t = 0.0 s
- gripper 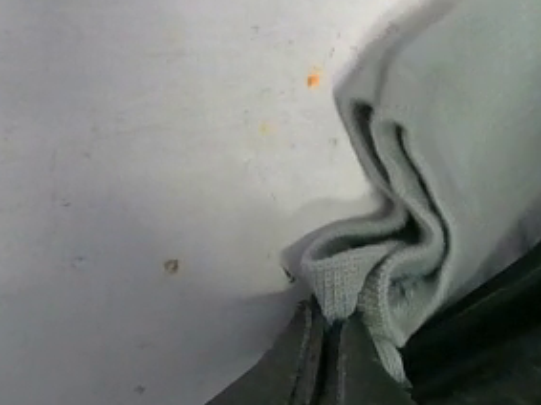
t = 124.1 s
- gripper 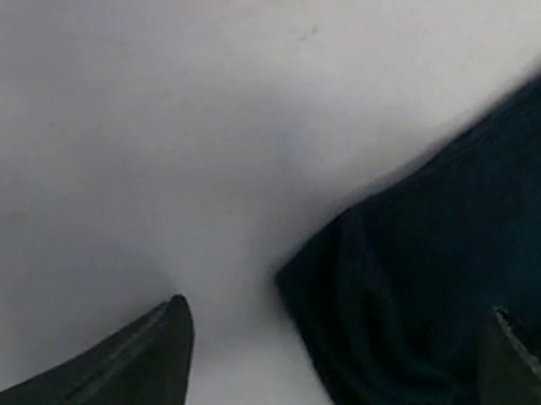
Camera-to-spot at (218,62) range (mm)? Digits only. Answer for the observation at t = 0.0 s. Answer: 131
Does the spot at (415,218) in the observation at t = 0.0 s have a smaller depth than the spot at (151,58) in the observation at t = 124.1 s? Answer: No.
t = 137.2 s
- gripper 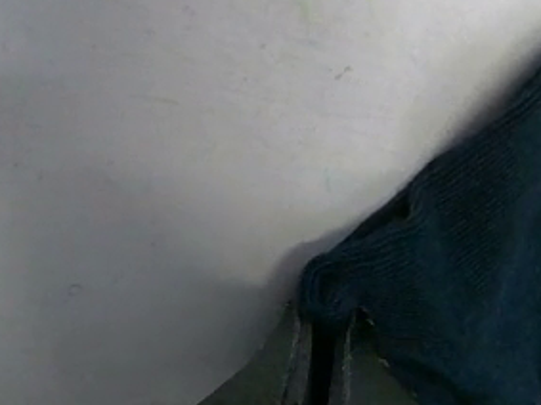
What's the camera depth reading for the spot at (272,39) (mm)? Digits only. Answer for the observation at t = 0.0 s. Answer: 136
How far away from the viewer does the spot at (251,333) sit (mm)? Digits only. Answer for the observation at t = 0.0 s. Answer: 148
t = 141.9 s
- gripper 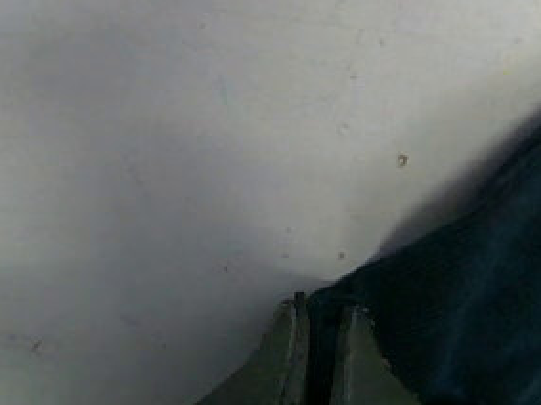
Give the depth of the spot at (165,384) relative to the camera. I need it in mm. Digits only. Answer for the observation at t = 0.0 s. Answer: 139
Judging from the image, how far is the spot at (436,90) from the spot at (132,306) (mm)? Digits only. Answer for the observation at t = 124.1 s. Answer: 78
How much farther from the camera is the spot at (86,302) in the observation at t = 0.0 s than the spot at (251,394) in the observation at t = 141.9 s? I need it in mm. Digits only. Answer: 32
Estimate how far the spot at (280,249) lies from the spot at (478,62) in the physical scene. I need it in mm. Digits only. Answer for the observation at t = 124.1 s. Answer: 61
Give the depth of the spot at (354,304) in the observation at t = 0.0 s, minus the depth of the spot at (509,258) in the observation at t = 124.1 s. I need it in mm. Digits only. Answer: -36
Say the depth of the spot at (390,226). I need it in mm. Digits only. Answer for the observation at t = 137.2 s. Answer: 150
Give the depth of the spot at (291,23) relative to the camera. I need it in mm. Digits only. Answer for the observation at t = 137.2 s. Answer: 133
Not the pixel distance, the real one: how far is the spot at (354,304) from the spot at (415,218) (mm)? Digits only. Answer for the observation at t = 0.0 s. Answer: 25
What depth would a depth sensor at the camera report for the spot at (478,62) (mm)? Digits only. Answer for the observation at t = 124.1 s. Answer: 163
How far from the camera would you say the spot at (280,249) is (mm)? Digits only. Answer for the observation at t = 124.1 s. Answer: 159
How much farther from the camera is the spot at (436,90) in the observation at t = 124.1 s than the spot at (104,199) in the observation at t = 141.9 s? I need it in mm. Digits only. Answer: 35
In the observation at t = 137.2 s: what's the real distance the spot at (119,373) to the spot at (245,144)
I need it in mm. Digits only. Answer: 47
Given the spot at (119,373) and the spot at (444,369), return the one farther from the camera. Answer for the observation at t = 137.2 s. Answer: spot at (444,369)
